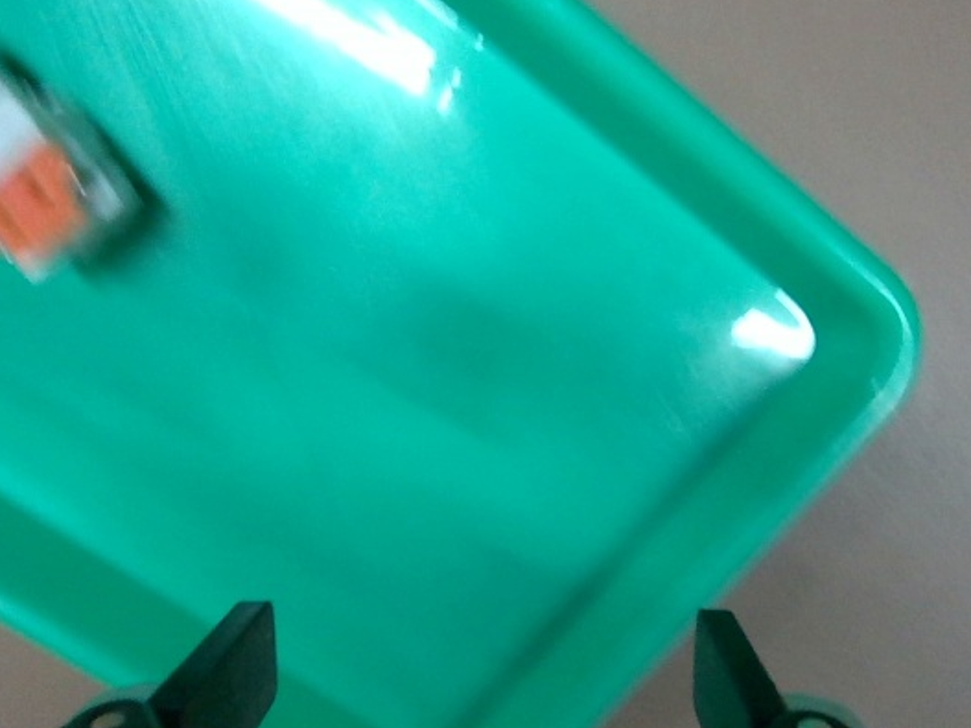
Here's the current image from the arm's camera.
offset from gripper axis to the green tray at x=470, y=358	left: 9 millimeters / up: 63 millimeters
fingertips to the green tray at x=470, y=358 along approach axis	70 millimeters
